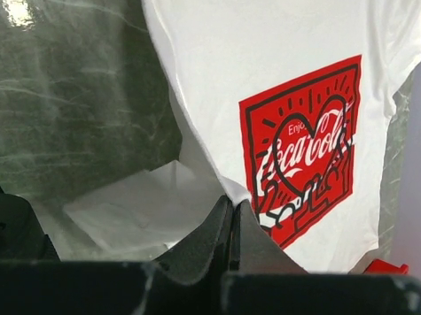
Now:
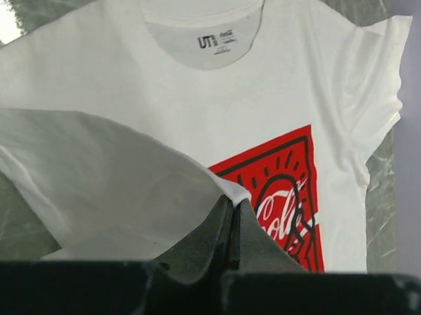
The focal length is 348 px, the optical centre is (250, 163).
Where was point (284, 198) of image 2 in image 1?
[336, 117]
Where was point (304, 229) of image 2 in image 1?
[344, 147]
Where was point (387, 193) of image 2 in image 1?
[402, 127]
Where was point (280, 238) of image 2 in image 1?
[329, 151]
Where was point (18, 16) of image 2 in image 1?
out of view
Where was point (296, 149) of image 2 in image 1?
[349, 75]
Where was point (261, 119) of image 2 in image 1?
[331, 43]
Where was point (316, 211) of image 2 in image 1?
[354, 132]
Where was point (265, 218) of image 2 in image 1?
[322, 131]
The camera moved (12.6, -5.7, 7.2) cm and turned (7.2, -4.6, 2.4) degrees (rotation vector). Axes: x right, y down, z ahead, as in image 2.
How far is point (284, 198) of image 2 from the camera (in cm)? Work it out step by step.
Same point in image 1: (336, 117)
Lens distortion: small
Corrected for the turn = (336, 117) rotated by (-7.2, 4.6, -2.4) degrees = (364, 156)
Disparity in x = 364 − 284 = 80 px
Pixels from centre = 364 − 250 = 114 px
Depth = (focal length × move right − pixels from centre × move ahead) ÷ disparity = (348 × 12.6 − 114 × 7.2) ÷ 80 = (4384.8 − 820.8) ÷ 80 = 3564 ÷ 80 = 44.5 cm
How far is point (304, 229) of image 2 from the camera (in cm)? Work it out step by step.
Same point in image 1: (344, 147)
Lens distortion: small
Corrected for the turn = (344, 147) rotated by (-7.2, 4.6, -2.4) degrees = (375, 186)
Disparity in x = 375 − 304 = 71 px
Pixels from centre = 375 − 250 = 125 px
Depth = (focal length × move right − pixels from centre × move ahead) ÷ disparity = (348 × 12.6 − 125 × 7.2) ÷ 71 = (4384.8 − 900) ÷ 71 = 3484.8 ÷ 71 = 49.1 cm
